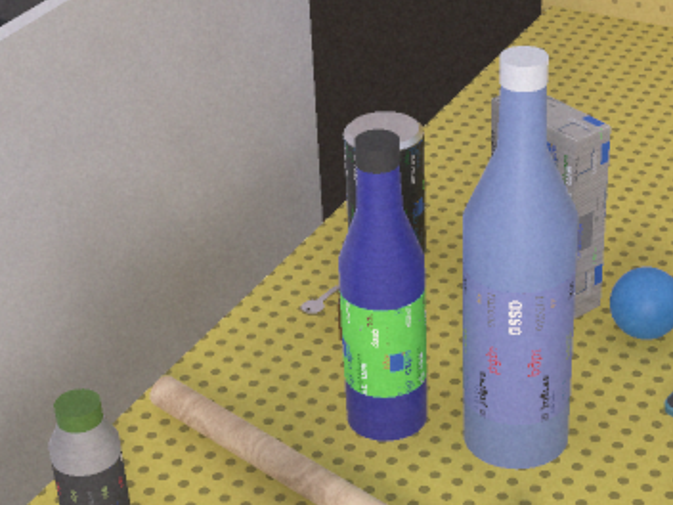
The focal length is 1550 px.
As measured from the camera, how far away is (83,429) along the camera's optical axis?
3.277ft

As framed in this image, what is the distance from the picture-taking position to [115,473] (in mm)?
1022

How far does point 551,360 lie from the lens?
104.2cm

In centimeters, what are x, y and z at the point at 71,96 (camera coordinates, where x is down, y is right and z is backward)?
(-15.7, -26.6, -157.0)

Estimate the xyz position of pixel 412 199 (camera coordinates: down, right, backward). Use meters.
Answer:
(-0.043, 0.062, -1.273)

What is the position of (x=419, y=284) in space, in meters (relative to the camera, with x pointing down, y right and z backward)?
(0.022, 0.057, -1.063)

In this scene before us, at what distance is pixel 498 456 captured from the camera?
1.084 meters

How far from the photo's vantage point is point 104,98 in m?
1.619

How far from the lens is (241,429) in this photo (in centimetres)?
109.9

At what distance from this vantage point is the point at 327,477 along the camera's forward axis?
1.050 m

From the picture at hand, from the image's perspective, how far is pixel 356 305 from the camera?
1063 mm

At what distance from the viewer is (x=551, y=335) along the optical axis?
1.030 m
